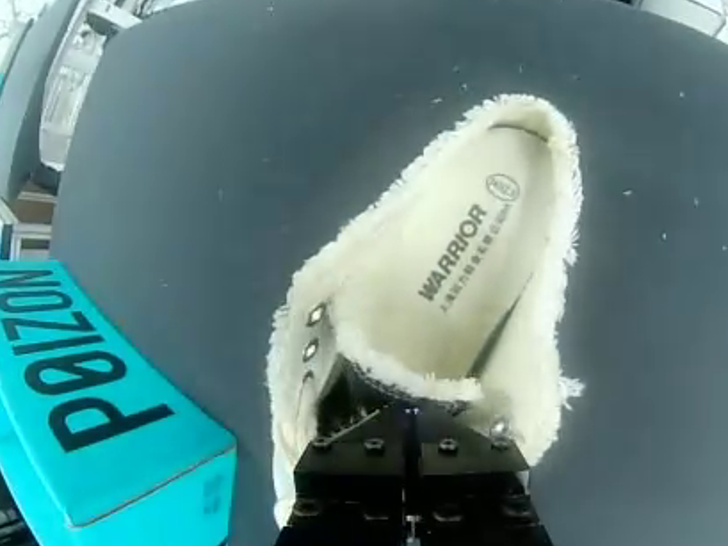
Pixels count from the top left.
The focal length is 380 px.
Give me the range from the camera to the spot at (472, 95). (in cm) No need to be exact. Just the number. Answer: 19
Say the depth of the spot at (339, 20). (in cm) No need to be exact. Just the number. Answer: 23
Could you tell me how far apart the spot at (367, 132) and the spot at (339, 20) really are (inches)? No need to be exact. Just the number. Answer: 4
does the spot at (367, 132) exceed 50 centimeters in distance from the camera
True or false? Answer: False.
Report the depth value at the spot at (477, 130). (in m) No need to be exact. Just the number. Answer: 0.15
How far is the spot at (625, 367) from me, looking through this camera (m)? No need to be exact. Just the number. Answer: 0.16
